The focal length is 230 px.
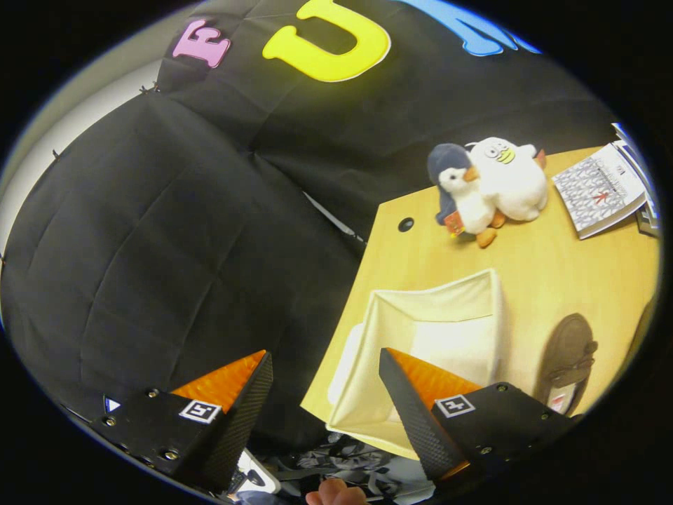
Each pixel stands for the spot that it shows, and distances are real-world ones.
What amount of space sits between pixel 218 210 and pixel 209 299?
388 millimetres

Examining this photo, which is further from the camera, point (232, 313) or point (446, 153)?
point (232, 313)

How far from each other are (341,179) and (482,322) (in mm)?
746

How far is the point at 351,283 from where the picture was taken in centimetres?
107.2

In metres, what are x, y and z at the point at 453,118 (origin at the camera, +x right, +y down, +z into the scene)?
(0.293, -0.383, 0.421)

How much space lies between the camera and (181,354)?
62.9cm

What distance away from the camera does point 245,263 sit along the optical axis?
82.9 cm

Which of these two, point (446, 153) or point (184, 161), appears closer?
point (446, 153)

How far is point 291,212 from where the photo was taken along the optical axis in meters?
0.951

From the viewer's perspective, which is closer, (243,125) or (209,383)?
(209,383)

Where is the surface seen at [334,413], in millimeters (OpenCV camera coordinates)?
(1, 226, 217)

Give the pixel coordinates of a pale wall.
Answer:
[79, 113]

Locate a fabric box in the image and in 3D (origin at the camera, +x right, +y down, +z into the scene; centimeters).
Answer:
[430, 337], at (17.4, 17.4, 36.9)

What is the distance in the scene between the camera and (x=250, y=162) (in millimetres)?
864

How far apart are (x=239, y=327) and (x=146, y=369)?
1.476ft

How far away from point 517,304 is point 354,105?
65.4 cm

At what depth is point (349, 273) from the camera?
1.074m

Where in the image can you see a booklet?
[599, 189]

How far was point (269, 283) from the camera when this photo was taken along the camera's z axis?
86.8 cm

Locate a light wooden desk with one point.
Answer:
[542,266]

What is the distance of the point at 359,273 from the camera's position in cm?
67.3
